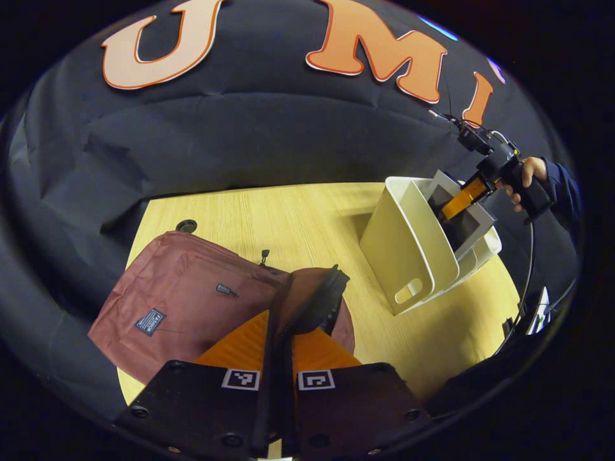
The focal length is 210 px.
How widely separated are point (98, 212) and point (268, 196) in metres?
0.50

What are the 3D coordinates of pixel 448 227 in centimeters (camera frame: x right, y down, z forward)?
(30.2, -0.9, 35.9)

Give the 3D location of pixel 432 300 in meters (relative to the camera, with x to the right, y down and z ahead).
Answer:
(0.325, 0.193, 0.423)

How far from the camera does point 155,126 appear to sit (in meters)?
0.30

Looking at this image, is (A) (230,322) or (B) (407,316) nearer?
(A) (230,322)

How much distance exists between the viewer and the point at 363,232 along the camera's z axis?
548 mm

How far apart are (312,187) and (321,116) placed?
0.896 ft

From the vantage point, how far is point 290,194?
1.991ft

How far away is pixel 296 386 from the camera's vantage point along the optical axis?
57mm

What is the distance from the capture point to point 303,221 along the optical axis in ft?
1.77

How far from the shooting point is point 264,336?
9.8 centimetres

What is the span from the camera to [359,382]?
56mm

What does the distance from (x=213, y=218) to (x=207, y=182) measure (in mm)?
120

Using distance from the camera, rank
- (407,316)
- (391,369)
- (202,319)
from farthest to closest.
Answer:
(407,316), (202,319), (391,369)

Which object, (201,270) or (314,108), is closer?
(201,270)

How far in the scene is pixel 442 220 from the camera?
1.225 ft

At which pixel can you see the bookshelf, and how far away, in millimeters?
(409, 246), 334 millimeters

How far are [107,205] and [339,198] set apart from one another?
687 mm
